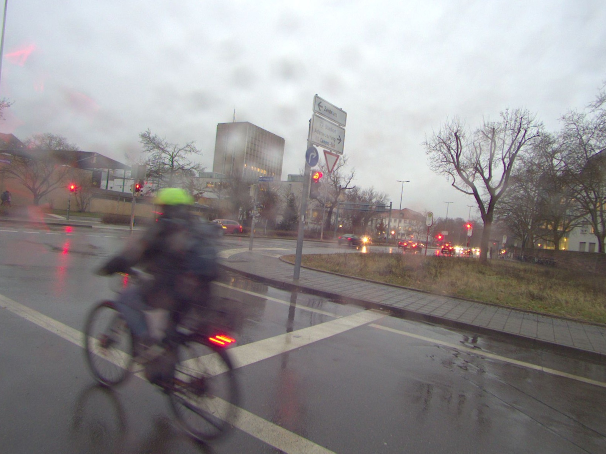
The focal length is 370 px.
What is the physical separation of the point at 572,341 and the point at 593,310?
4106 millimetres

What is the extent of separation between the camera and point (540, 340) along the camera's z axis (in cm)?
694

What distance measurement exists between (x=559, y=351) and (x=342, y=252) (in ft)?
44.7

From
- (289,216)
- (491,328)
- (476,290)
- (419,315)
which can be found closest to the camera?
(491,328)

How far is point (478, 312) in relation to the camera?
8.82 metres

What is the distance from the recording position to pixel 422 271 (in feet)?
47.4

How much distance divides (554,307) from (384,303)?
17.3 ft

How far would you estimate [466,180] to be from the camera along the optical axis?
25.1m

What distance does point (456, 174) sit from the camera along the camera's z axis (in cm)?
2493

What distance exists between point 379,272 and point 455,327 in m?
5.77

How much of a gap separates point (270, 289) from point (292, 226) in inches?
2722

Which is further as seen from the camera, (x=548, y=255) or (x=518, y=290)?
(x=548, y=255)

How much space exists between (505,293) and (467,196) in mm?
13667

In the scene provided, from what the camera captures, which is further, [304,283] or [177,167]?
[177,167]

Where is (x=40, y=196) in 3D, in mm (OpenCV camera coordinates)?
(-28110, -3159, 40989)

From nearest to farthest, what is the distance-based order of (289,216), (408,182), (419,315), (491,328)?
(491,328) → (419,315) → (408,182) → (289,216)

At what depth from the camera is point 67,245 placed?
512 inches

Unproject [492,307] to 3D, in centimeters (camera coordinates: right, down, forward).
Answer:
(507, 206, 980)

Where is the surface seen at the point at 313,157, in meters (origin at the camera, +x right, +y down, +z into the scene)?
(0.33, -1.98, 11.18)

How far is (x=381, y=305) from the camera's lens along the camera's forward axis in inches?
343

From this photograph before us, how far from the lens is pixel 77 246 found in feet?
43.4

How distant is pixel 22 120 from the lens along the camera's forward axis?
36.4 feet

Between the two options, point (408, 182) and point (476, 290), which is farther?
point (408, 182)
